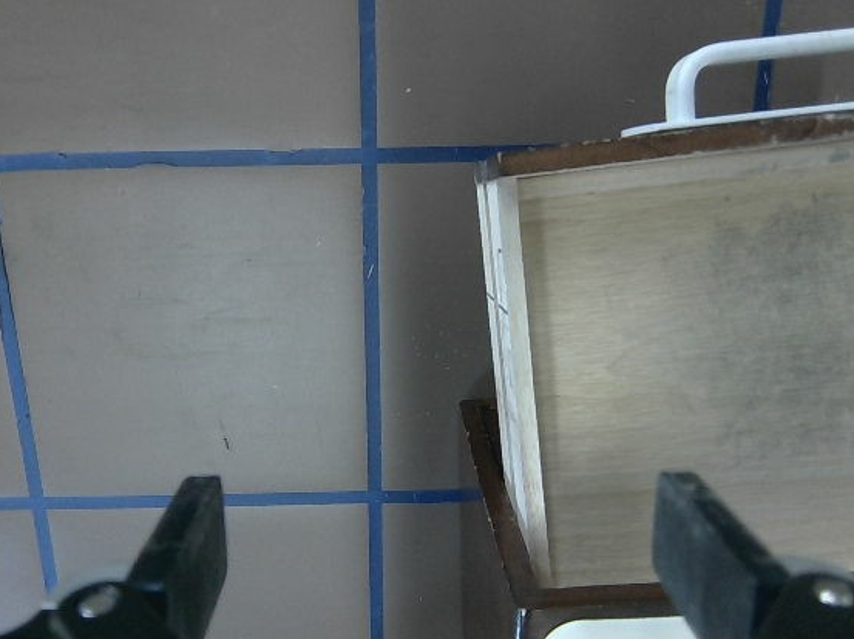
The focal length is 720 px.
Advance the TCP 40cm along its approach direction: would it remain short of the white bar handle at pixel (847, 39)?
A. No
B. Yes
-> A.
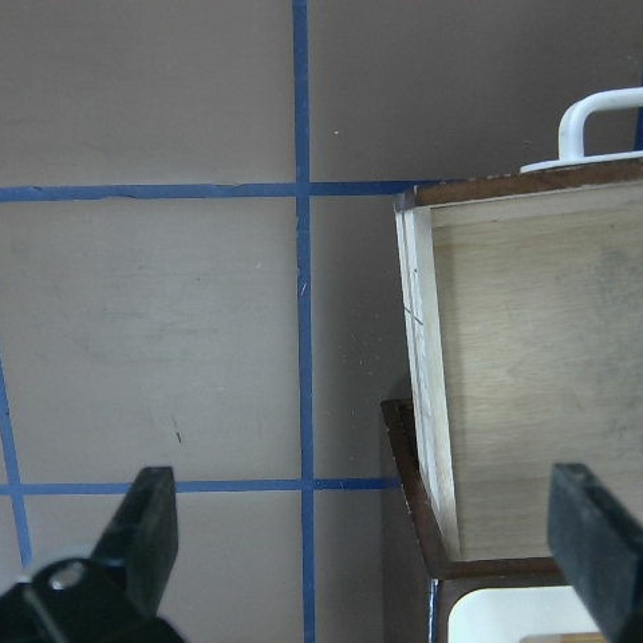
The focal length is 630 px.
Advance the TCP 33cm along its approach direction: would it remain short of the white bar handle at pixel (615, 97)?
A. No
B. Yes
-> A.
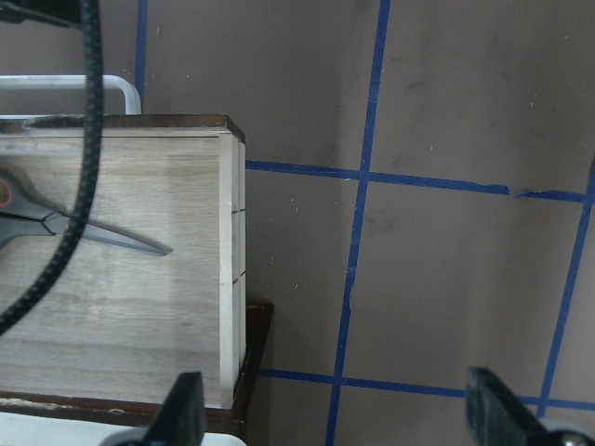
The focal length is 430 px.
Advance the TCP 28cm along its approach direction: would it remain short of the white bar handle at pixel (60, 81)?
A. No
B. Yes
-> A.
